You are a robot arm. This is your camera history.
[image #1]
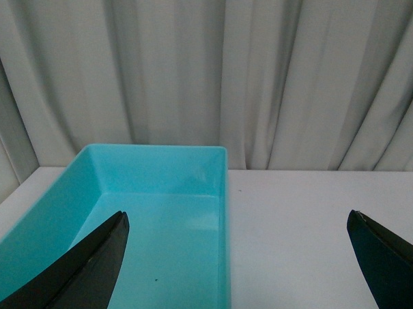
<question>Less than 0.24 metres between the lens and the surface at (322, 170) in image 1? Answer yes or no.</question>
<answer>no</answer>
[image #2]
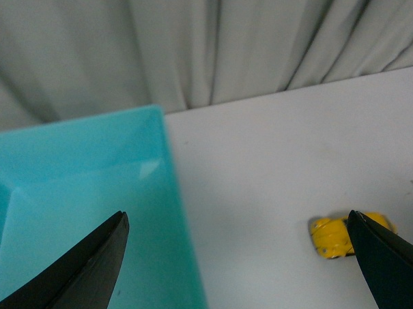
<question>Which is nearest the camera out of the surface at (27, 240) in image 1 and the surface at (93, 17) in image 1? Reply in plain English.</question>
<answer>Closer: the surface at (27, 240) in image 1</answer>
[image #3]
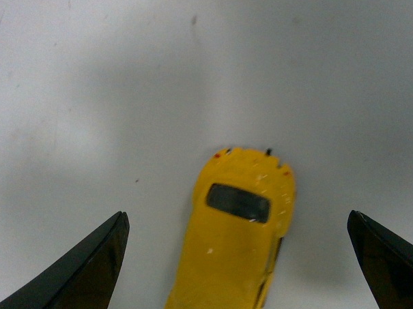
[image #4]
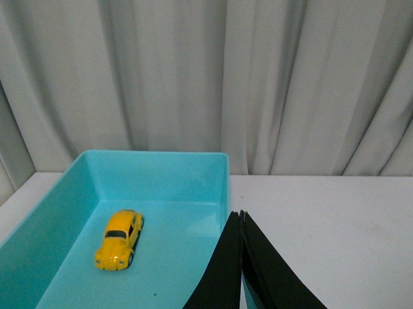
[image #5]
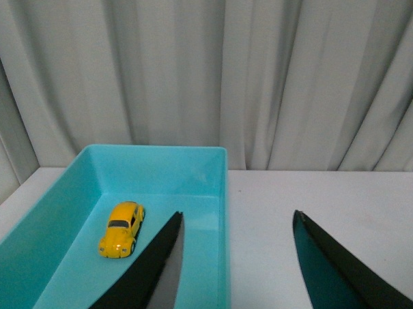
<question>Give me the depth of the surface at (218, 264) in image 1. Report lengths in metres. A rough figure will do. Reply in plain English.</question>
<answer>0.38 metres from the camera.</answer>
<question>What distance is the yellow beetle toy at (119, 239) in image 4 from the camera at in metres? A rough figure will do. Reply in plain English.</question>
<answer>Roughly 0.38 metres from the viewpoint.</answer>
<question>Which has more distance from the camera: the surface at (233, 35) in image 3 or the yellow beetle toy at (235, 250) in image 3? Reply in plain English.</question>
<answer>The more distant is the surface at (233, 35) in image 3.</answer>
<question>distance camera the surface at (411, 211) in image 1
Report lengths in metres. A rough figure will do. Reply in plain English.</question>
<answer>Maybe 0.47 metres.</answer>
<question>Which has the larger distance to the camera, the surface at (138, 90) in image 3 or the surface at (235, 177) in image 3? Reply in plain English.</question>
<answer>That would be the surface at (138, 90) in image 3.</answer>
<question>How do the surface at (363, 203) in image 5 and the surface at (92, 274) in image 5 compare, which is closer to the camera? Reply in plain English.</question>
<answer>Pretty sure it's the surface at (92, 274) in image 5.</answer>
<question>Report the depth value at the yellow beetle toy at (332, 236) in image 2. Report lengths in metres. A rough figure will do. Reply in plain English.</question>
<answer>Roughly 0.32 metres.</answer>
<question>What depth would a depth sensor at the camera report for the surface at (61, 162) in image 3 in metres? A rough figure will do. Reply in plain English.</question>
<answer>Somewhere near 0.17 metres.</answer>
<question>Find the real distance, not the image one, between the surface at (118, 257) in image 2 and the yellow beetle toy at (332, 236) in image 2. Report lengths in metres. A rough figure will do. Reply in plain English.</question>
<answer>I get 0.30 metres.</answer>
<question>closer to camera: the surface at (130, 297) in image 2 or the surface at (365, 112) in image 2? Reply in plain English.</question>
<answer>The surface at (130, 297) in image 2, it seems.</answer>
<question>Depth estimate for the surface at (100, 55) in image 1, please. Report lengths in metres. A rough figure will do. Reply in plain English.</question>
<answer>Roughly 0.44 metres.</answer>
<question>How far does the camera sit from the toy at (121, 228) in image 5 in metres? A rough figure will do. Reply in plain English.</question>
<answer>Estimated at 0.39 metres.</answer>
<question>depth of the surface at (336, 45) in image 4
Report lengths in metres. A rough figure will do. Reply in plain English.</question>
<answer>Roughly 0.40 metres.</answer>
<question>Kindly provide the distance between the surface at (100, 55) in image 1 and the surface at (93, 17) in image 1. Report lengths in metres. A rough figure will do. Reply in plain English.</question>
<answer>That's roughly 0.06 metres.</answer>
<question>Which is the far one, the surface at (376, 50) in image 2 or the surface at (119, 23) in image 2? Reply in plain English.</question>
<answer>The surface at (376, 50) in image 2 is more distant.</answer>
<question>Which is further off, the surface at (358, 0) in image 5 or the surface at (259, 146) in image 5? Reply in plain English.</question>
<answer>I'd go with the surface at (259, 146) in image 5.</answer>
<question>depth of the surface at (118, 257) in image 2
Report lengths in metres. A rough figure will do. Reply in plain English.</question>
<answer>0.09 metres or so.</answer>
